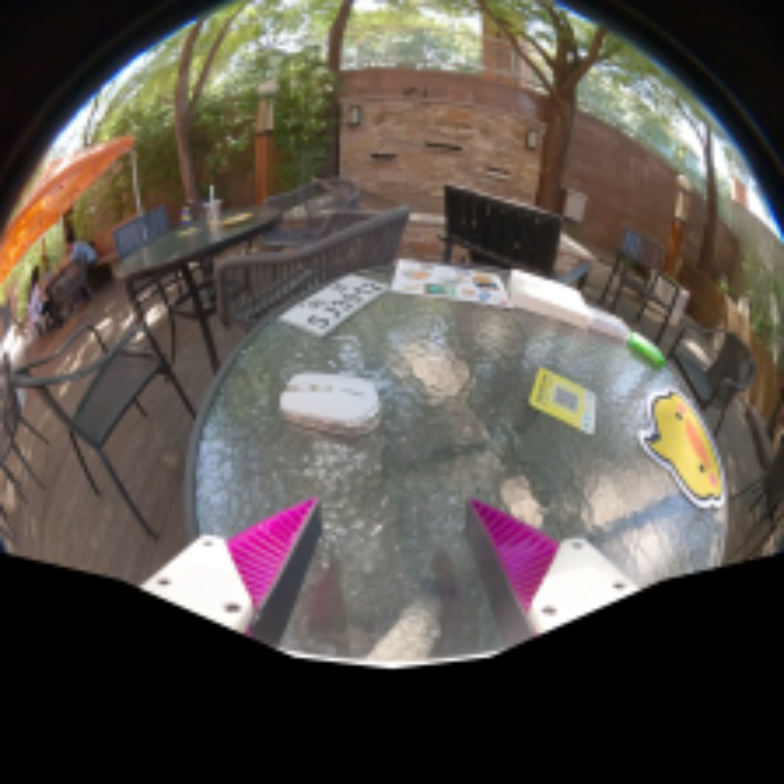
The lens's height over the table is 22.5 cm.
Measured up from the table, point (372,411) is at 1.9 cm.
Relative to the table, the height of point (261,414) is 0.0 cm.
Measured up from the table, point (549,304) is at 2.3 cm.
